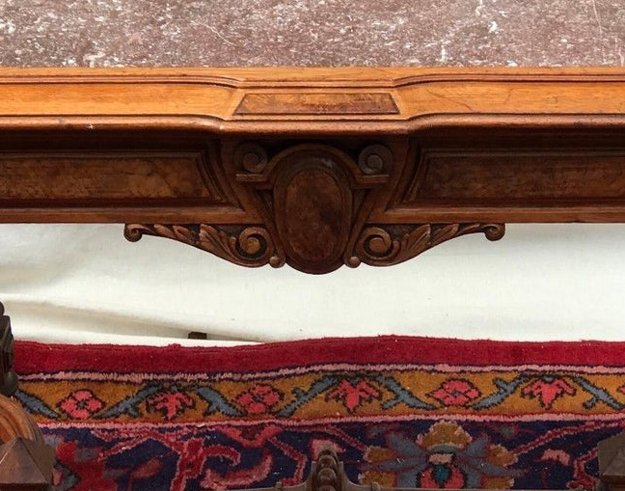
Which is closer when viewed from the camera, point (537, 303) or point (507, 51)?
point (507, 51)

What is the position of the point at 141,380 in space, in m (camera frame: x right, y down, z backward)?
(-0.26, 0.20, -2.81)

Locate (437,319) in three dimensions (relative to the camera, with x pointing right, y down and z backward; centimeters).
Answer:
(20, 12, -306)

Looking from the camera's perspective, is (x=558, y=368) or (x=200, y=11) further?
(x=558, y=368)

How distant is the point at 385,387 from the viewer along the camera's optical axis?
277 centimetres

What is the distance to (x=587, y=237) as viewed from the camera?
319cm

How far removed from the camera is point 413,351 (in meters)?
2.82

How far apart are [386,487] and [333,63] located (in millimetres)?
757

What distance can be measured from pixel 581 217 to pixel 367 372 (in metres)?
1.16

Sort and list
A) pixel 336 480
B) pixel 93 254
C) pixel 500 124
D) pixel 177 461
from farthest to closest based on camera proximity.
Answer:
pixel 93 254 > pixel 177 461 > pixel 336 480 > pixel 500 124

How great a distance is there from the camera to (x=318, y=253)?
5.49ft

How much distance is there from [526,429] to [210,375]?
1.59 ft

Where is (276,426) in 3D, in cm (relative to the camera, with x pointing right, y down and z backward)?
(-5, 26, -271)

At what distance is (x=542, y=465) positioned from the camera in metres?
2.61

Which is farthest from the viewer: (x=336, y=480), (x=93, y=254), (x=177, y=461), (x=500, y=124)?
(x=93, y=254)

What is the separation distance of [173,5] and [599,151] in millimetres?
425

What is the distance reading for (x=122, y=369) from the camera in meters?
2.82

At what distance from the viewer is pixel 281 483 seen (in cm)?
233

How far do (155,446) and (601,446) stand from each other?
2.44 feet

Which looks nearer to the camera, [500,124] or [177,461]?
[500,124]

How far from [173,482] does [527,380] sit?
560mm

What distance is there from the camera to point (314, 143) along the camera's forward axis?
5.31 ft

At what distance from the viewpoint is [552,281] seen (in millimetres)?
3126
